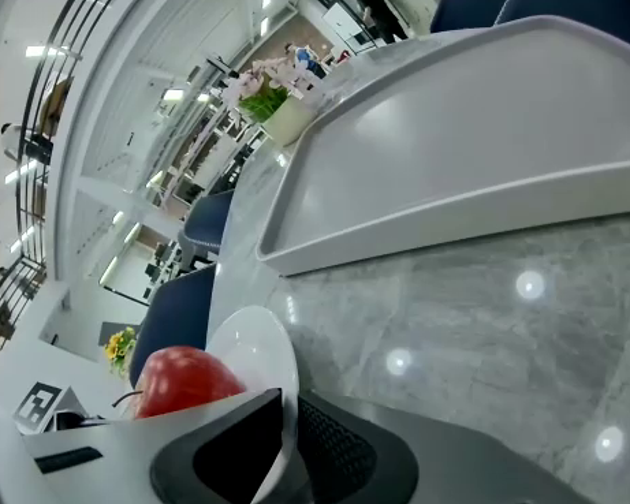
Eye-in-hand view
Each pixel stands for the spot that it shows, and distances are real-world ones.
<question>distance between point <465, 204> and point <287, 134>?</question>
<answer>Roughly 46.0 cm in a straight line.</answer>
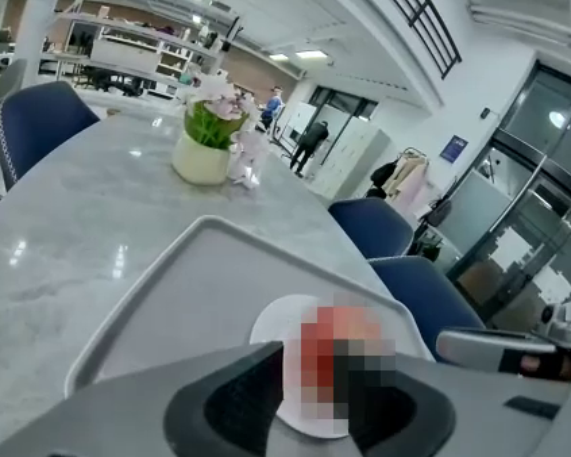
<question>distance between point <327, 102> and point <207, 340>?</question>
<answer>Roughly 689.9 cm in a straight line.</answer>
